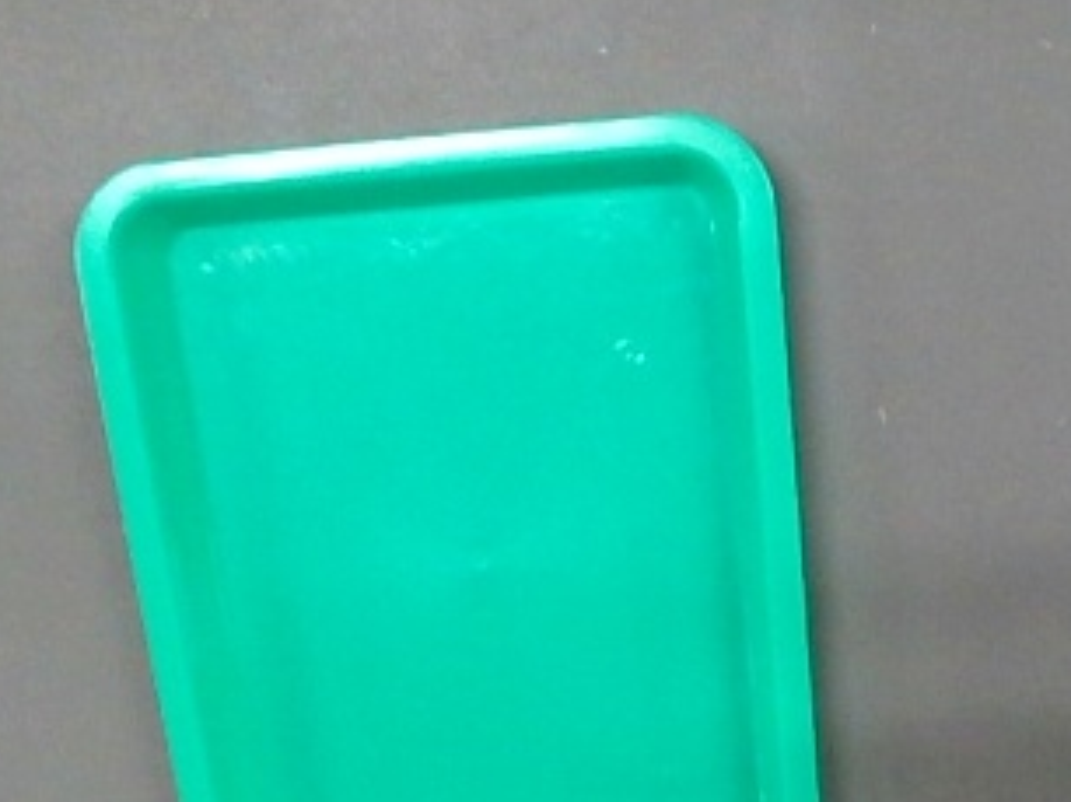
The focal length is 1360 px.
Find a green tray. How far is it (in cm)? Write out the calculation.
Position in the image: (449, 429)
Edge pixels: (138, 572), (797, 518)
Span in the image = √((797 - 138)² + (572 - 518)²) = 661 px
Physical span ≈ 26.0 cm
Depth = focal length × physical span / span in the image = 1360 × 26.0 / 661 = 53.5 cm
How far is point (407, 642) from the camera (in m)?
0.57
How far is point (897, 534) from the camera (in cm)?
55.8
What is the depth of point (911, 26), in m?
0.51
